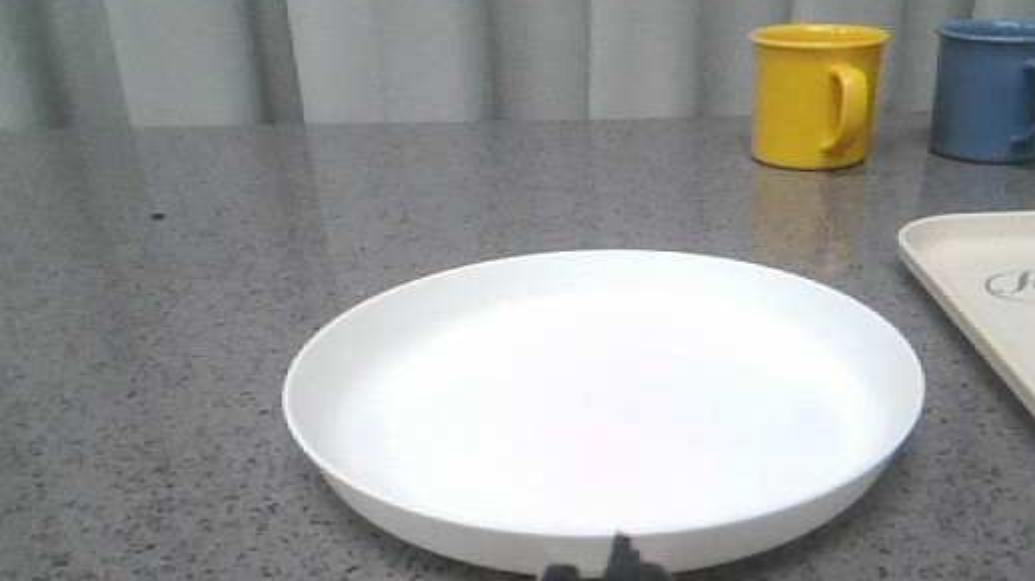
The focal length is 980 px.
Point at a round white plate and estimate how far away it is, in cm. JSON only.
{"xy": [520, 410], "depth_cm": 30.7}
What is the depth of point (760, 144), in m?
0.576
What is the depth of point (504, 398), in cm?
31.4
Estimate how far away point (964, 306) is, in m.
0.341
